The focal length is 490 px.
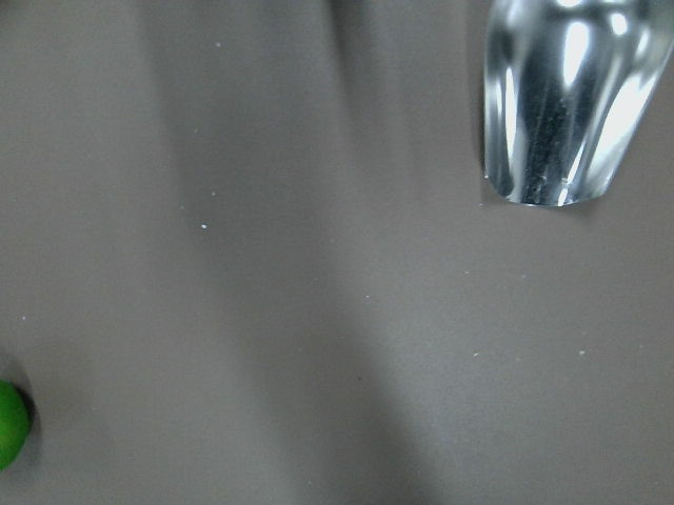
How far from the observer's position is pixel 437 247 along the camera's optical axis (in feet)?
1.047

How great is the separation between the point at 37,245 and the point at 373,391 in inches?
10.18

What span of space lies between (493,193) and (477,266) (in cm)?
4.9

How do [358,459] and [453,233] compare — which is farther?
[358,459]

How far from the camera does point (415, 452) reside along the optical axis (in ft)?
1.113

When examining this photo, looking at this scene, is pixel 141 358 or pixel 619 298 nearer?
pixel 619 298

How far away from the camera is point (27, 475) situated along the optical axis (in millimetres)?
371

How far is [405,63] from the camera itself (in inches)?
12.04

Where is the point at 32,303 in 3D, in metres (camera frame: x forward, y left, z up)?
(0.351, 0.221, -0.038)

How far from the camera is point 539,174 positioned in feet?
0.964

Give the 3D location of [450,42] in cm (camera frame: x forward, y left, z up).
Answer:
(30.2, -6.9, 12.9)

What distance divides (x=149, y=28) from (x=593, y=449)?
1.334 feet

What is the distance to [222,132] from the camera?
322 mm

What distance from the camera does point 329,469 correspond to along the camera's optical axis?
34.7 centimetres

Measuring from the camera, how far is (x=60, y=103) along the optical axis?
0.329 m

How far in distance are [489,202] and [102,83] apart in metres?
0.267

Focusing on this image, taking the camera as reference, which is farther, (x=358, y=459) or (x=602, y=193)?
(x=358, y=459)

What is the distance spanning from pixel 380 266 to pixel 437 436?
125 mm

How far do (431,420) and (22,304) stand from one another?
0.303 metres

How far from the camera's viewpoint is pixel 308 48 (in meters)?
0.310

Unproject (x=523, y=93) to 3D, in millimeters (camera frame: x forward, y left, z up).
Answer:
(281, -107, 91)
